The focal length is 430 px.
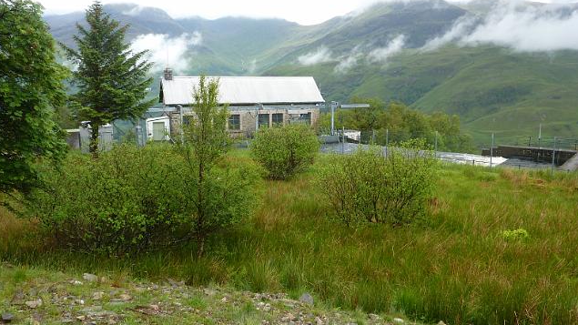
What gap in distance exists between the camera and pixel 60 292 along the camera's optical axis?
19.1 ft

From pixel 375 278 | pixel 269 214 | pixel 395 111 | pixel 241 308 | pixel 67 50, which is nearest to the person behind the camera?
pixel 241 308

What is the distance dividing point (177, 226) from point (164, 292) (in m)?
3.08

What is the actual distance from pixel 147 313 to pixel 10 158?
425cm

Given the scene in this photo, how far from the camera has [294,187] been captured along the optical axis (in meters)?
15.1

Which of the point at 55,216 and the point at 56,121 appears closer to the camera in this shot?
the point at 55,216

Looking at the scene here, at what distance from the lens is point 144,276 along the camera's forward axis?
302 inches

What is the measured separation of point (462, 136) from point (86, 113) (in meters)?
66.3

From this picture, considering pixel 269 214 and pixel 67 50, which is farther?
pixel 67 50

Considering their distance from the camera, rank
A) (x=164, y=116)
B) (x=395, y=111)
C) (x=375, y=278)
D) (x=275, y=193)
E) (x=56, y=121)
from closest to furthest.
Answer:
1. (x=375, y=278)
2. (x=56, y=121)
3. (x=275, y=193)
4. (x=164, y=116)
5. (x=395, y=111)

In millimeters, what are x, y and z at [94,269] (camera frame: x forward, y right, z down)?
(7651, -3360, 1861)

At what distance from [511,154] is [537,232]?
33.9 metres

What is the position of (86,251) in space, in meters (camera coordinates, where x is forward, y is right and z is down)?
(8.38, -3.83, 1.69)

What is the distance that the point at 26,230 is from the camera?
980 centimetres

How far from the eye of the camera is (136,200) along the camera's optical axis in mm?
8199

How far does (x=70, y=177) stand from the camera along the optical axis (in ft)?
27.8

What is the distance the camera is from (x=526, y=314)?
19.2 ft

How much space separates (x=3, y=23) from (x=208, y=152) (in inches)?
152

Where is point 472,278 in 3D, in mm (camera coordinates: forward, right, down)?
(6826, 2992, 1880)

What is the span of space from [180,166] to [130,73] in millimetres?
19712

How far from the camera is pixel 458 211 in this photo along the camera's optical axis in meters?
11.7

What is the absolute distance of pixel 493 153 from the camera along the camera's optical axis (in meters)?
40.8
